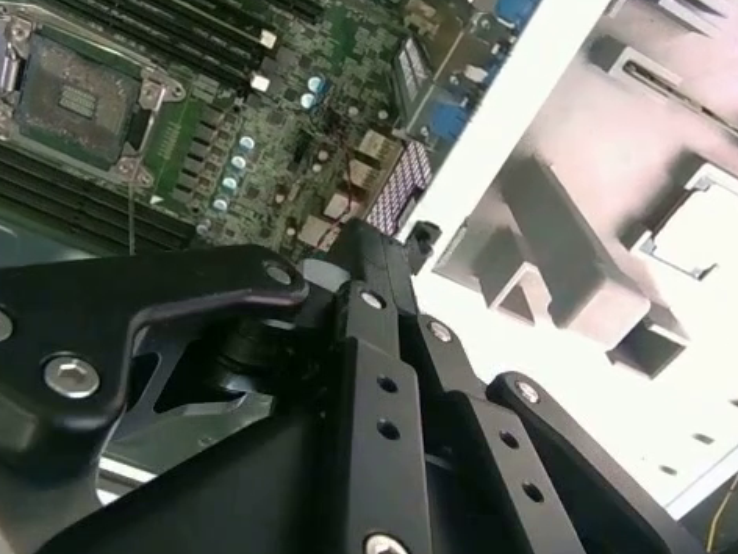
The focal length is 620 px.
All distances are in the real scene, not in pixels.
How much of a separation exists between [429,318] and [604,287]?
141mm

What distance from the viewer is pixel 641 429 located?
48.7 cm

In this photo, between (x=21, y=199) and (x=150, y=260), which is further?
(x=21, y=199)

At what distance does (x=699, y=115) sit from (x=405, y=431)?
33.8cm

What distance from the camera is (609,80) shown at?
34.5 cm

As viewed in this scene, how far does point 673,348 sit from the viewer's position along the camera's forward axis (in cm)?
39.7

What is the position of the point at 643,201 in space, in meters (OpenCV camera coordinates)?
(0.163, -0.045, 0.381)

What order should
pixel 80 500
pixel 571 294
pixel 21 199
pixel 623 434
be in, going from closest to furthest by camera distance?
pixel 80 500
pixel 571 294
pixel 21 199
pixel 623 434

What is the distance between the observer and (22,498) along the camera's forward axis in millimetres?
64

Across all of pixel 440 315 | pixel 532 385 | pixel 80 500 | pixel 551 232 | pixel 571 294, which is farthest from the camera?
pixel 440 315

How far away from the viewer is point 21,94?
31.9 cm

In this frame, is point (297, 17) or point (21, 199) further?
point (21, 199)

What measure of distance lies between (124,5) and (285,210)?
136mm

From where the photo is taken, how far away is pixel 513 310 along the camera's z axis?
0.379 m

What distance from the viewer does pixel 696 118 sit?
0.357 m

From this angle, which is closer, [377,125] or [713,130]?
[377,125]

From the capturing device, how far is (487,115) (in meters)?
0.185

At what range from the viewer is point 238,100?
33.0 centimetres

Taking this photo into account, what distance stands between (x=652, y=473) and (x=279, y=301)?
1.640 feet

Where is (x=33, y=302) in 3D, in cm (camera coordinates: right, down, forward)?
(-4.3, 0.3, 7.6)

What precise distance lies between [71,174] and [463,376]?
0.308 metres

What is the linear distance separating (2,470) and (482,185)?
15.9 centimetres

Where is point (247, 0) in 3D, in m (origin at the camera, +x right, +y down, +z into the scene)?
(-0.060, -0.137, 0.303)
